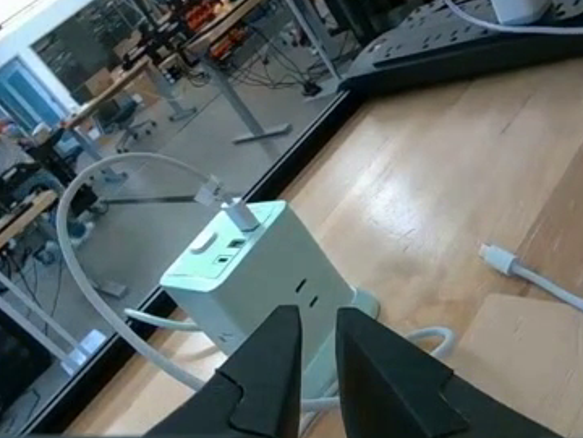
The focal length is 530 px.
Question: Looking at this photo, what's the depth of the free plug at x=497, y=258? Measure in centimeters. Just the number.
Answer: 26.9

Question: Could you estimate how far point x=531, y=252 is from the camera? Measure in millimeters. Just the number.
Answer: 272

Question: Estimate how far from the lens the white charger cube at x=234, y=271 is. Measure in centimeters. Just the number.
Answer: 25.2

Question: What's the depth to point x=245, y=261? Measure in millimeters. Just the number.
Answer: 256

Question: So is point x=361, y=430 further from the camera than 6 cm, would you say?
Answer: Yes

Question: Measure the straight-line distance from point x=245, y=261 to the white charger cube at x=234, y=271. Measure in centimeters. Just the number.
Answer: 0.8

